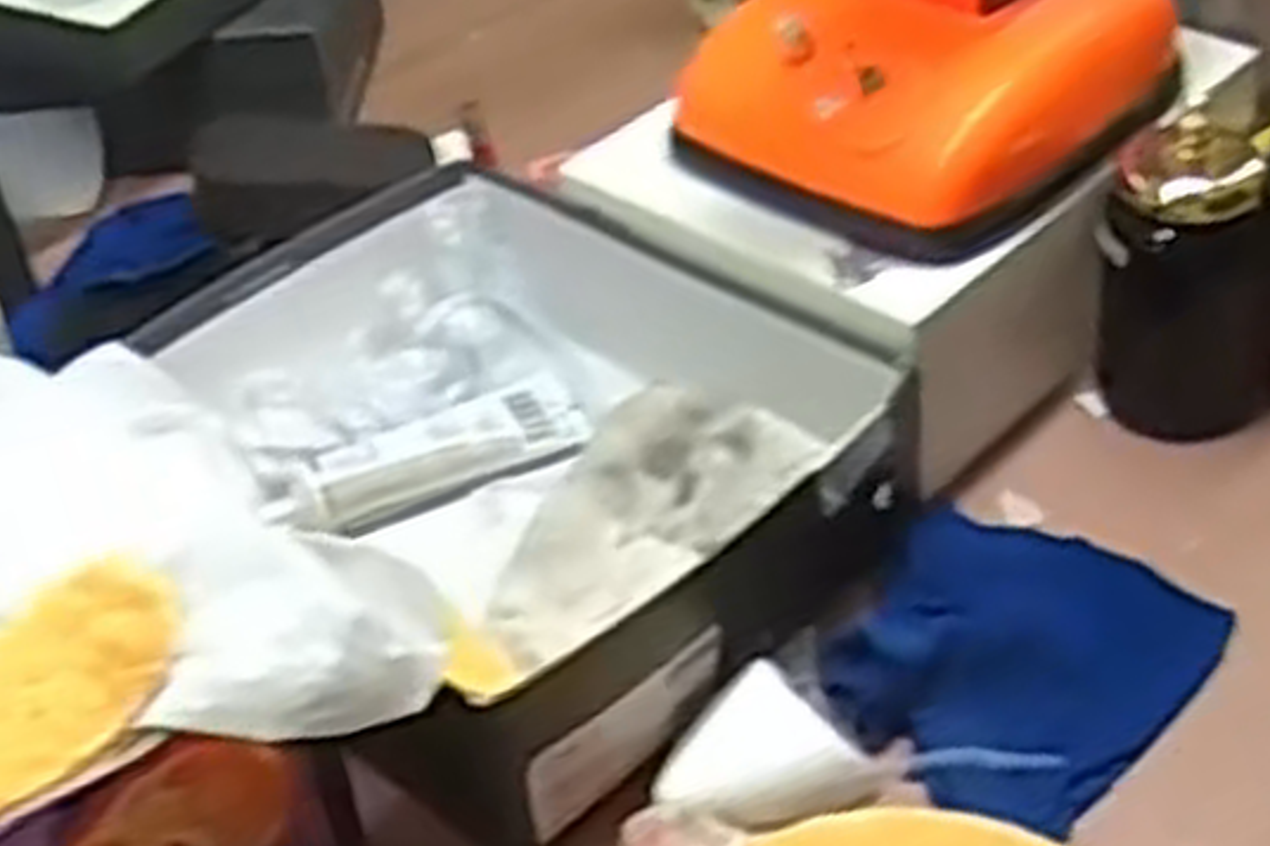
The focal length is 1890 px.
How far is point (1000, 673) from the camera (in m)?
0.78
